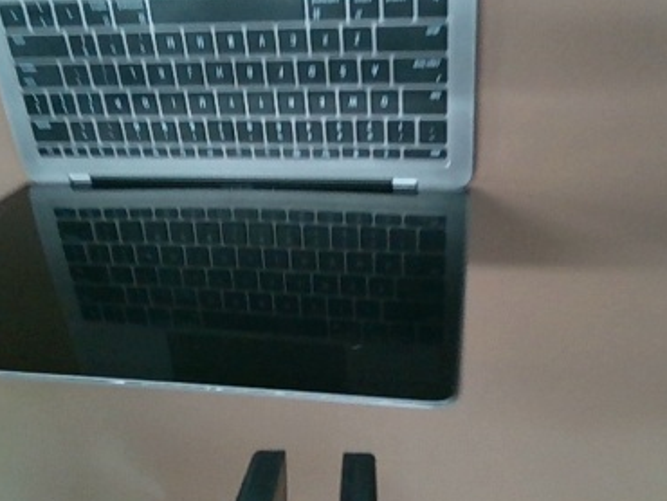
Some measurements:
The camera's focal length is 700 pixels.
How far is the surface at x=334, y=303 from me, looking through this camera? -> Estimated at 12.6 inches.
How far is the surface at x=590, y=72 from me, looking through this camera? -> Estimated at 15.3 inches.
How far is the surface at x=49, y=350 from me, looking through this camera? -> Estimated at 11.7 inches.
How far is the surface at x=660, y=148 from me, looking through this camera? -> Estimated at 15.8 inches.
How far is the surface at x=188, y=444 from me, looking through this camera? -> Estimated at 23.2 inches.
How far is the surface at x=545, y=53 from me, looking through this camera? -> Estimated at 15.3 inches.
